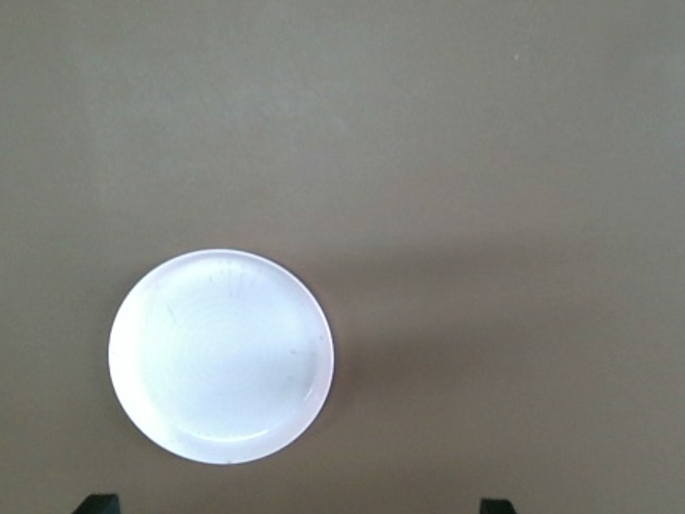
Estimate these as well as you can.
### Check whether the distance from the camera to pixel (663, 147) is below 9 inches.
No

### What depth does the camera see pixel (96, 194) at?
Around 20 inches

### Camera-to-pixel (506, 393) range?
Around 21 inches

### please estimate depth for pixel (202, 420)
Around 21 inches

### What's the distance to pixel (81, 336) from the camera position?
Around 20 inches

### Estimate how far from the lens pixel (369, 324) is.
Around 21 inches

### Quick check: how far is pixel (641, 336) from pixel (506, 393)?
Around 5 inches

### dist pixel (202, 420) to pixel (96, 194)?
Around 8 inches

